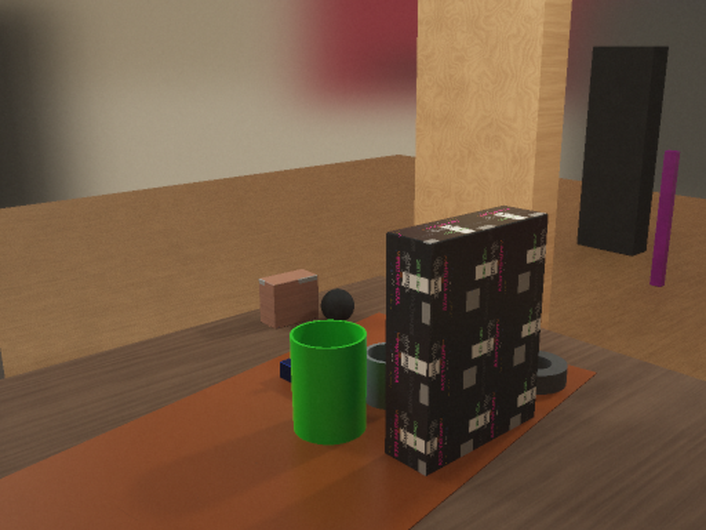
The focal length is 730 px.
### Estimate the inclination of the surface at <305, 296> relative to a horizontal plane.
90°

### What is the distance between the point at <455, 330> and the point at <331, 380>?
4 inches

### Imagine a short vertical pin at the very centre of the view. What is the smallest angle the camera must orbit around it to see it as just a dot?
73°

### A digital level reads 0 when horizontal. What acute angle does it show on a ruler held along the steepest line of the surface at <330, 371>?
90°

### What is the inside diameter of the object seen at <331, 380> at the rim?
2 inches

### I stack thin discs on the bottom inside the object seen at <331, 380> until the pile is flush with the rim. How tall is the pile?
3 inches

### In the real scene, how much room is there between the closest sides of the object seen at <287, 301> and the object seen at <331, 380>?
8 inches

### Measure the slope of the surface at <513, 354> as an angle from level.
90°

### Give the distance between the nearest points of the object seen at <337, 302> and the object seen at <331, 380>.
8 inches

